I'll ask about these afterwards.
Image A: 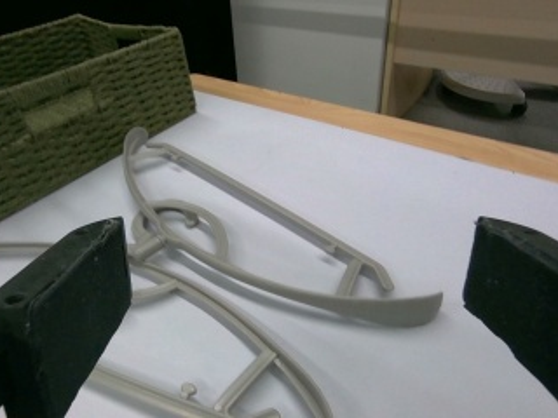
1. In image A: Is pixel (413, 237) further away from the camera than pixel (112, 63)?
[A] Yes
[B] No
B
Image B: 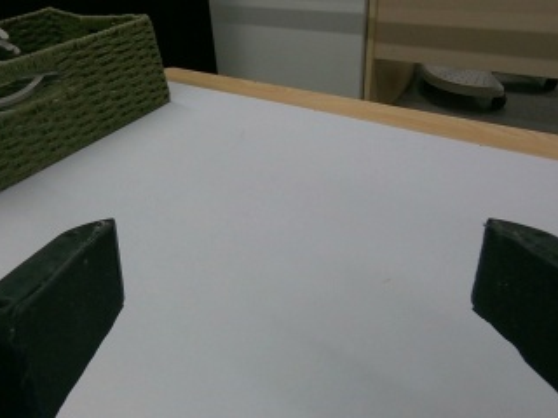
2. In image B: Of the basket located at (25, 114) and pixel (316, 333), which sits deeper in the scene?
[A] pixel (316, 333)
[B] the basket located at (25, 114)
B
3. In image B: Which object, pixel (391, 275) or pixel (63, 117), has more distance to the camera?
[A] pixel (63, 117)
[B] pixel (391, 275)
A
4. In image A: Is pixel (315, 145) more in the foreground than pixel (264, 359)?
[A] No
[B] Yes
A
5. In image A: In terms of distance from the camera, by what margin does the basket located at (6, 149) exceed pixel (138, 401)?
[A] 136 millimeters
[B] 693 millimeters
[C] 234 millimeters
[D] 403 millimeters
A
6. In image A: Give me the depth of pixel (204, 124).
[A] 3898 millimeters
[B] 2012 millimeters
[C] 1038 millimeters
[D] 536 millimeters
D
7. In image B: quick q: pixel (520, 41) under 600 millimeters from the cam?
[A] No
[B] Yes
A
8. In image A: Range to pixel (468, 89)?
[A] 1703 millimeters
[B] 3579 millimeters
A
